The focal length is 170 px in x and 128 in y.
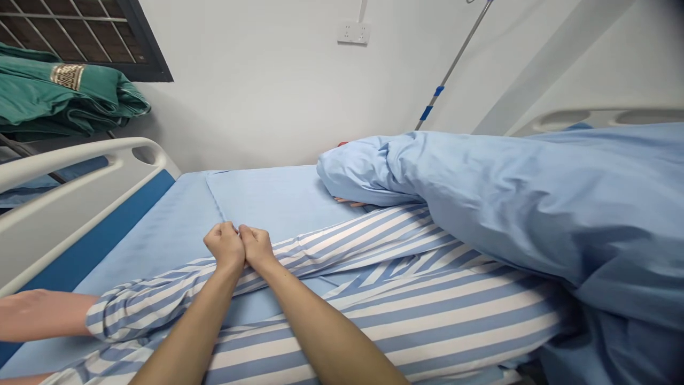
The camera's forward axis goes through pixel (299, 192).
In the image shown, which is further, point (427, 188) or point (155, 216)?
point (155, 216)

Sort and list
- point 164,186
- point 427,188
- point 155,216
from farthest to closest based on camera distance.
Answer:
point 164,186, point 155,216, point 427,188

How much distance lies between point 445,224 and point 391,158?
229 mm

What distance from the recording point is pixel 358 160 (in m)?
0.481

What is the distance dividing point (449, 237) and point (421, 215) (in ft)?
0.267

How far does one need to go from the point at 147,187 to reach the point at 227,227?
506 millimetres

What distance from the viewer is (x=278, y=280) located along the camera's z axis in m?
0.256

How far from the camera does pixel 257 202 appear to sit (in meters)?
0.611

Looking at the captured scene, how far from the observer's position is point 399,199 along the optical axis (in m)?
0.486

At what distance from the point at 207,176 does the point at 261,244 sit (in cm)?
63.9

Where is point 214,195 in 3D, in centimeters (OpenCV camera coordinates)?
(-33.3, 1.8, 64.9)

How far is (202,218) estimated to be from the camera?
21.02 inches

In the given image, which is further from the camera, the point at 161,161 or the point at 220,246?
the point at 161,161

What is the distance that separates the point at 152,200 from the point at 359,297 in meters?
0.742

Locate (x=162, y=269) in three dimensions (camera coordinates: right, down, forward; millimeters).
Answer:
(-320, 240, 386)

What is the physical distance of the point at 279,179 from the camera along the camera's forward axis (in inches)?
30.37

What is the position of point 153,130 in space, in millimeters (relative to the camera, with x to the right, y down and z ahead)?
(-912, -505, 1035)

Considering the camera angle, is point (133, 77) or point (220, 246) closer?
point (220, 246)

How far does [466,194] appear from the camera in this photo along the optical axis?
11.08 inches

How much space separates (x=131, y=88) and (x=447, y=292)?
1.481 m

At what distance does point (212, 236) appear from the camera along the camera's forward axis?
29.1 centimetres

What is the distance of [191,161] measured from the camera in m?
1.242

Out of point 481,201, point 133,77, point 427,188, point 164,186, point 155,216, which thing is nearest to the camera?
point 481,201
